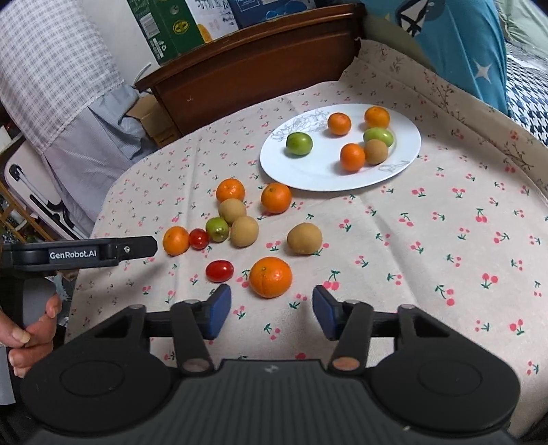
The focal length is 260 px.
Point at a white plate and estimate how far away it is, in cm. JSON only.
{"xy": [314, 172], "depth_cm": 27.8}
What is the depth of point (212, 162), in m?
0.377
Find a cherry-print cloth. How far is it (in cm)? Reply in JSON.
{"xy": [451, 237], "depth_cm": 17.2}
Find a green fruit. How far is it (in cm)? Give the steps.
Pixel: (215, 226)
Edges: (211, 218), (224, 240)
Apparent size = √((224 − 211)² + (240 − 218)²) = 26 px
Actual size ≈ 2.6 cm
Depth = focal length × actual size / apparent size = 260 × 2.6 / 26 = 26.0 cm
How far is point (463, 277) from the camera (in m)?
0.147
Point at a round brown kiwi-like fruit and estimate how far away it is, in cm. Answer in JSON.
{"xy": [375, 149], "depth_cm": 24.0}
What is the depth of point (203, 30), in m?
0.368
